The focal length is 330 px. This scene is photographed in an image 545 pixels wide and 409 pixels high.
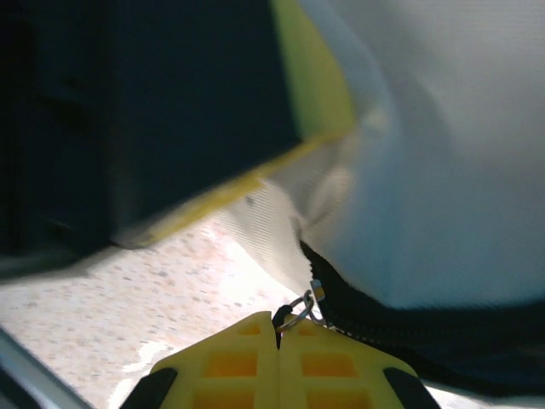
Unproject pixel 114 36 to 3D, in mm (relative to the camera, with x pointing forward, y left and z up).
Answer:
(55, 27, 29)

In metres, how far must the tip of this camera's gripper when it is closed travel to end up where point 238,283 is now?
0.078

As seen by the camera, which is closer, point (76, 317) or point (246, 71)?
point (246, 71)

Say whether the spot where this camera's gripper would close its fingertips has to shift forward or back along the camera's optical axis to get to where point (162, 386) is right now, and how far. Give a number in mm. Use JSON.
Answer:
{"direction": "back", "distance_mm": 35}

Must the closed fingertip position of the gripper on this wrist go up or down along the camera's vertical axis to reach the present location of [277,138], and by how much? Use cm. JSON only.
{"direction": "up", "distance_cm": 4.7}

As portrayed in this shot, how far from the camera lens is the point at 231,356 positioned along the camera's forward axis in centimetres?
7.2

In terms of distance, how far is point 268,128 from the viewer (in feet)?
0.202

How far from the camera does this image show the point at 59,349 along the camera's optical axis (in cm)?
22.0

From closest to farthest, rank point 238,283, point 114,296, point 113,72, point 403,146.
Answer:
point 113,72
point 403,146
point 238,283
point 114,296

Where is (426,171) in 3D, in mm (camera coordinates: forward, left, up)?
(124, -57, 13)

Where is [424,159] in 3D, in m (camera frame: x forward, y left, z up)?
(0.124, -0.056, 0.018)

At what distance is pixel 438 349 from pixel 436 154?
0.068 metres

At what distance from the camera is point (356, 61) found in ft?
0.417

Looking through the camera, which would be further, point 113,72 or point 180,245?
point 180,245

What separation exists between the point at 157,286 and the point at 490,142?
0.171 metres

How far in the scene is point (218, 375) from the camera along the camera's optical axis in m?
0.072

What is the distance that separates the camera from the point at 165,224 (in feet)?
0.172

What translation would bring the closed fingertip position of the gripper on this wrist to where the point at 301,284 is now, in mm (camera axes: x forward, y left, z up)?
(59, -11, 0)

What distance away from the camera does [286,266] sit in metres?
0.152

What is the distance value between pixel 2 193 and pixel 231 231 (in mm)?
118

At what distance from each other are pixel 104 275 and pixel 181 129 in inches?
6.82

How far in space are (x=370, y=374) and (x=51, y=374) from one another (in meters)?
0.252

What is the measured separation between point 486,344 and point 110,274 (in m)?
0.187

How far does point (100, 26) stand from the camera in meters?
0.057

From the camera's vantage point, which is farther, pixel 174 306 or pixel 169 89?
pixel 174 306

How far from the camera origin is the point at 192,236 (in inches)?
6.79

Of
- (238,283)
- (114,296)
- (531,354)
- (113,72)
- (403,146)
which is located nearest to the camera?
(113,72)
